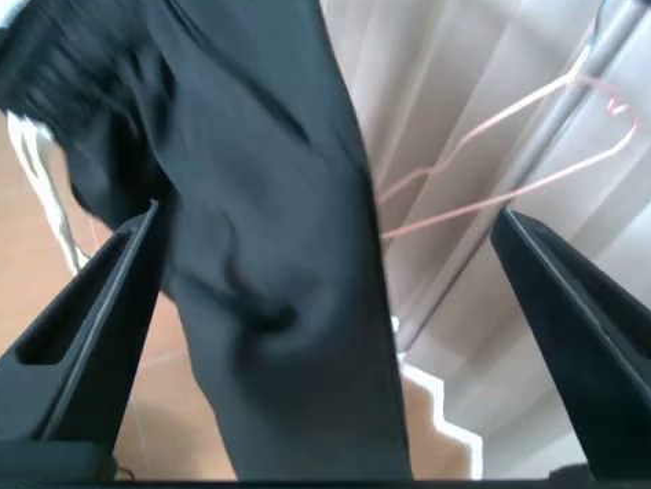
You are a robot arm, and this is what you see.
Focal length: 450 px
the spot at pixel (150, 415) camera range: 1.21 metres
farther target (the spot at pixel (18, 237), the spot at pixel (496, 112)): The spot at pixel (18, 237)
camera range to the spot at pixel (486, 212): 1.00 metres
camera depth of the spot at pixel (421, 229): 1.25 metres
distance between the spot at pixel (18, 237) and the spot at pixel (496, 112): 1.51 metres
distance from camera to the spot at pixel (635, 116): 0.74 metres
